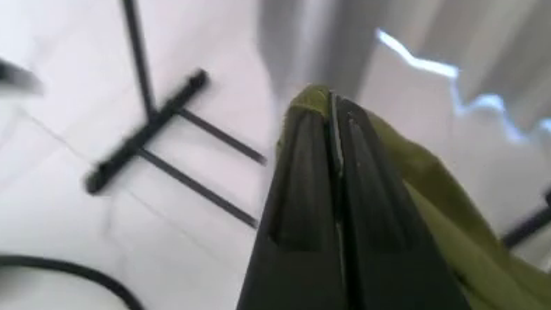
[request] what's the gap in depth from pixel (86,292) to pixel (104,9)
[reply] 38.9 centimeters
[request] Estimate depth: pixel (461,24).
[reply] 114.3 centimeters
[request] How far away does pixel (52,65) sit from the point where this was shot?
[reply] 115.2 centimeters
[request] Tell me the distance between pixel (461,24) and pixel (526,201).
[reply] 47.3 centimeters
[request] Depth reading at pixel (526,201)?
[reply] 110.2 centimeters
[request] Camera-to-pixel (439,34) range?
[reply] 120.0 centimeters
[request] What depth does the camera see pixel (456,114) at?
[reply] 122.3 centimeters
